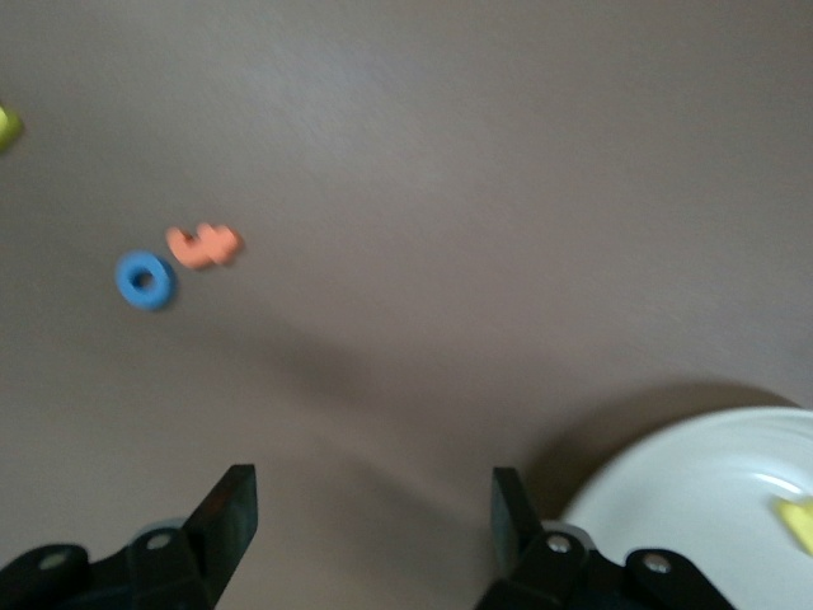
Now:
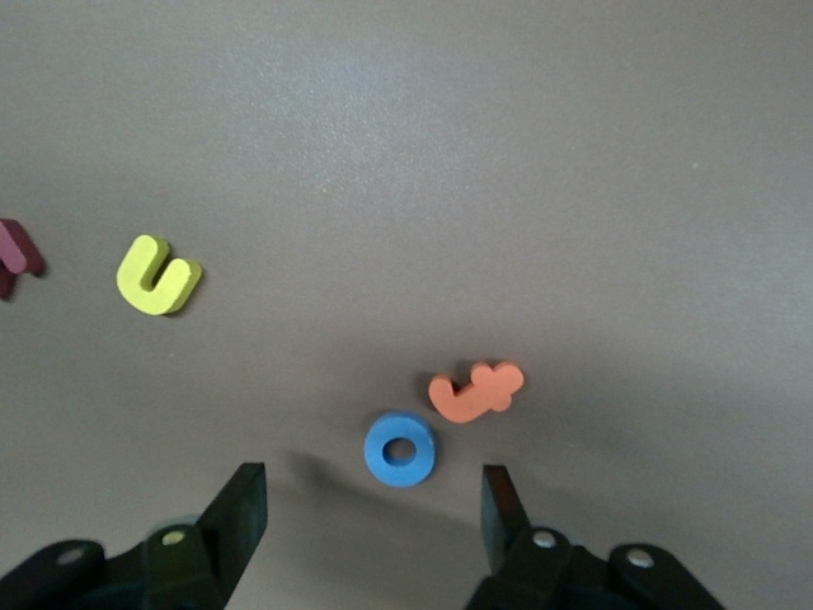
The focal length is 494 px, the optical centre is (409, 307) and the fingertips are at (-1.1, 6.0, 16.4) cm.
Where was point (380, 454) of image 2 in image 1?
[129, 280]
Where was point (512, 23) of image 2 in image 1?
out of view
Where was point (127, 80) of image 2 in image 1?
out of view
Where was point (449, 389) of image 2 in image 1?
[182, 239]
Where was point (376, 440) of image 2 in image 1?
[127, 269]
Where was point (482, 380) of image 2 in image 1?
[205, 236]
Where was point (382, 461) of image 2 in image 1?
[130, 285]
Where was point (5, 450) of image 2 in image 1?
out of view
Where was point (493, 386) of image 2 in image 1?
[213, 242]
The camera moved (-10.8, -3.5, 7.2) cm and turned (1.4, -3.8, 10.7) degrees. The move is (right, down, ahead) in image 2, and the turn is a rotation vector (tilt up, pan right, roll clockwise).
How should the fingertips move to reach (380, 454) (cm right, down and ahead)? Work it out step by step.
Same point in image 1: (129, 280)
Lens distortion: small
Without the rotation = (129, 280) rotated by (-1.4, 3.8, -10.7) degrees = (172, 340)
Shift in x = 172 − 380 = -208 px
Pixels from centre = 172 − 409 = -237 px
Depth = (focal length × move right − pixels from centre × move ahead) / shift = (494 × (-10.8) − (-237) × 7.2) / (-208) = (-5335.2 − (-1706.4)) / (-208) = -3628.8 / (-208) = 17.4 cm
Right of the camera = (x − centre x) × depth / focal length = (380 − 409) × 17.4 / 494 = -1.0 cm
Down from the camera = (y − centre y) × depth / focal length = (454 − 307) × 17.4 / 494 = 5.2 cm
From the fingertips = (right, down, depth) − fingertips = (-1.0, 5.2, 17.4) − (-1.1, 6.0, 16.4) = (0.1, -0.8, 1.0) cm
Would the fingertips close on that exact spot? maybe
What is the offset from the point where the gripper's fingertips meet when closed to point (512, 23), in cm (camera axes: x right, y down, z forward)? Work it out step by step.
Same point in image 1: out of view, so can't triangulate
Estimated depth ≈ 16.0 cm
Right of the camera = (x − centre x) × depth / focal length = (512 − 409) × 16.0 / 494 = 3.3 cm
Down from the camera = (y − centre y) × depth / focal length = (23 − 307) × 16.0 / 494 = -9.2 cm
From the fingertips = (right, down, depth) − fingertips = (3.3, -9.2, 16.0) − (-1.1, 6.0, 16.4) = (4.4, -15.2, -0.4) cm
Would the fingertips close on that exact spot? no
